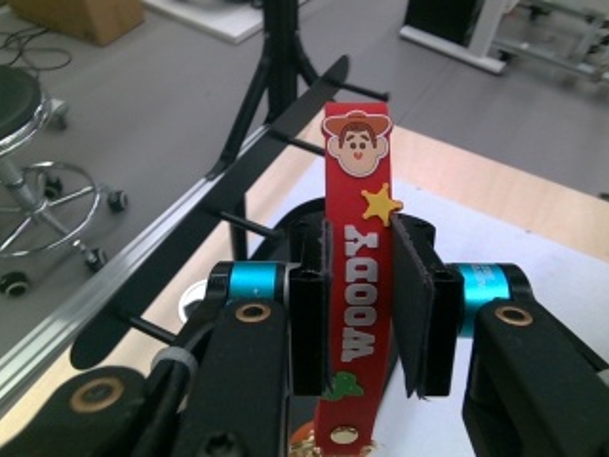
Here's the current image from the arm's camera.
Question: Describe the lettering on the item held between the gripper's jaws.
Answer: Silver capital letters spelling WOODY

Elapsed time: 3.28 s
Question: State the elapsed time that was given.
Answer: The elapsed time is 3.28 s.

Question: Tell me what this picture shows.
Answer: A black gripper with blue parts holds a red strap decorated with a cartoon cowboy face, a yellow star and the name WOODY, in front of a black rack with pegs on a table.

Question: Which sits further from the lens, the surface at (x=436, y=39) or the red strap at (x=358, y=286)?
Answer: The surface at (x=436, y=39)

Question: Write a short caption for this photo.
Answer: Gripper holding a red Woody strap

